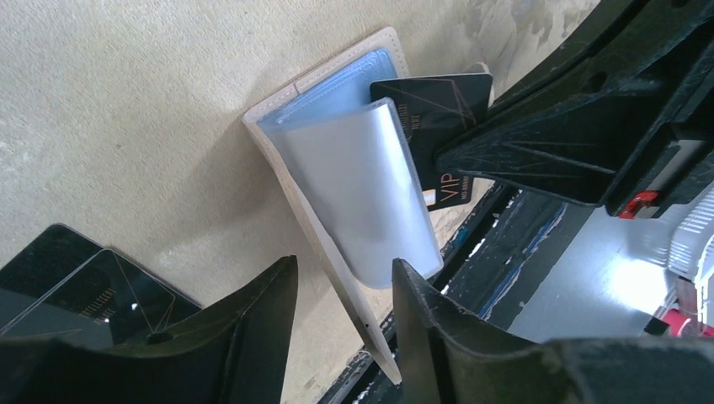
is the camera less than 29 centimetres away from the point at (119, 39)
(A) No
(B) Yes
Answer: (B) Yes
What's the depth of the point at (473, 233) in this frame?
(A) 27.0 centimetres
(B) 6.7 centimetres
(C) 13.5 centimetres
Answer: (A) 27.0 centimetres
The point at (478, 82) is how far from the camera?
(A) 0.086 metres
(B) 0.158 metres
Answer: (B) 0.158 metres
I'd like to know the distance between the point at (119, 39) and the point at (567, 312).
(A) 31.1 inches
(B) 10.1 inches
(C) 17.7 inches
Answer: (C) 17.7 inches
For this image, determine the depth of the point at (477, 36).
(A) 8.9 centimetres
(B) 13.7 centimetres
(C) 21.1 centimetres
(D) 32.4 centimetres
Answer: (C) 21.1 centimetres
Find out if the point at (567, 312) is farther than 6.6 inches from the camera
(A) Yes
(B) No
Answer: (A) Yes
